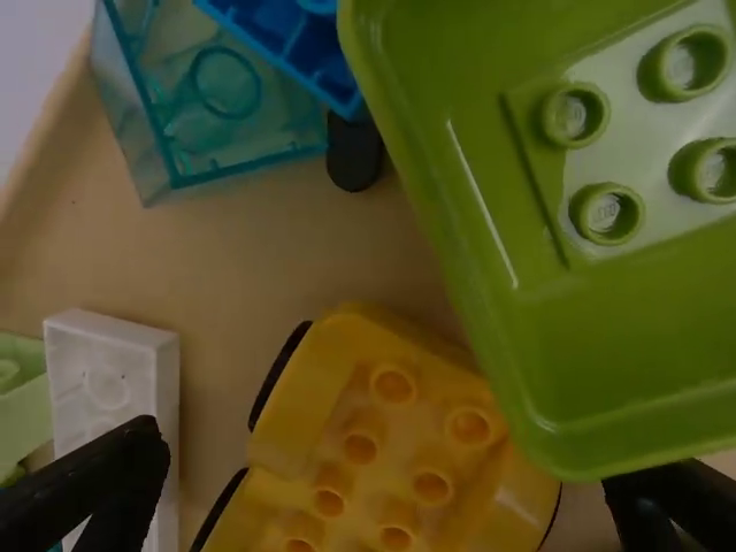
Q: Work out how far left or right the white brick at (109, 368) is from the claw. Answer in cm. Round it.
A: 7 cm left
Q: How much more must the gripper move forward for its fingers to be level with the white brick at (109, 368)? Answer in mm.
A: About 20 mm
